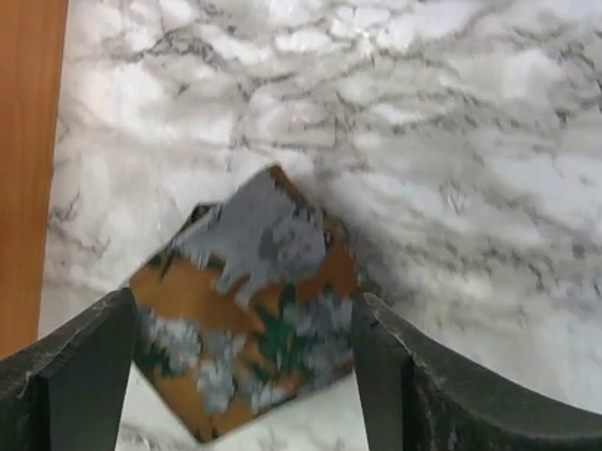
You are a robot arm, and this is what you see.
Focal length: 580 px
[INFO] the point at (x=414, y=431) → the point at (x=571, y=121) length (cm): 13.4
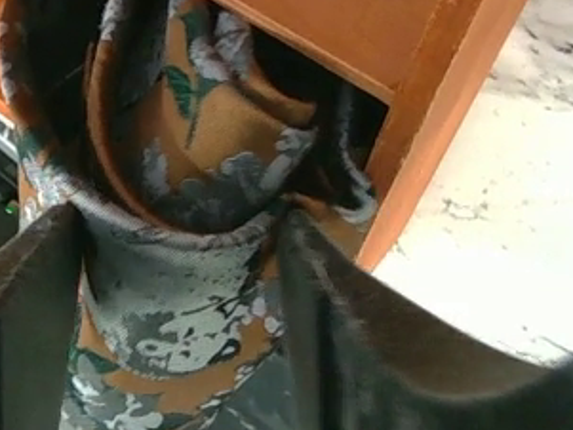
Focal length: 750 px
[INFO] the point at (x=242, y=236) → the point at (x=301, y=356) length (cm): 2.3
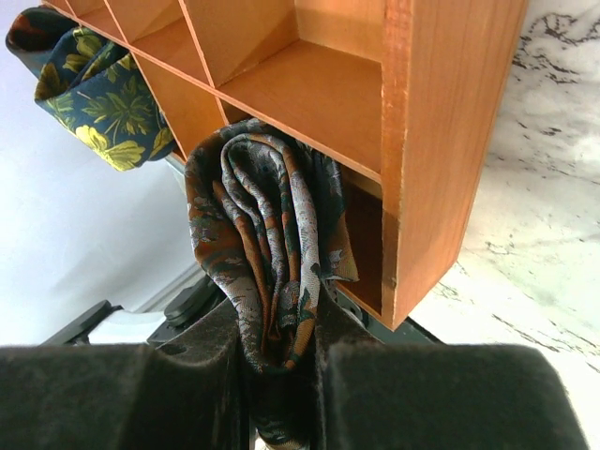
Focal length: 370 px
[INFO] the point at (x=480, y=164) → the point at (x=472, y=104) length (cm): 3.8
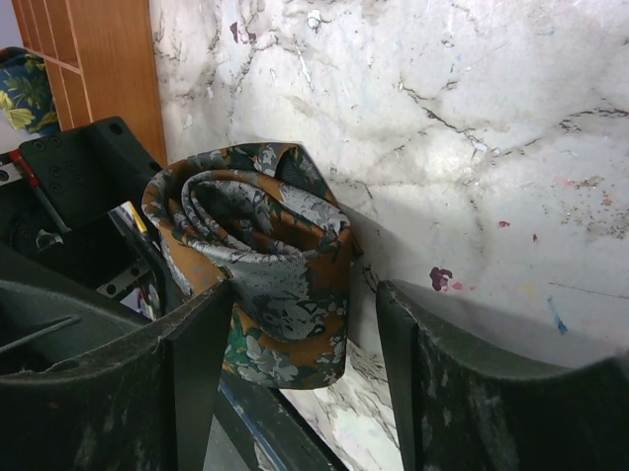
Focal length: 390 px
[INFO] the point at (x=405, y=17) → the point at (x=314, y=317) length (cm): 10.3
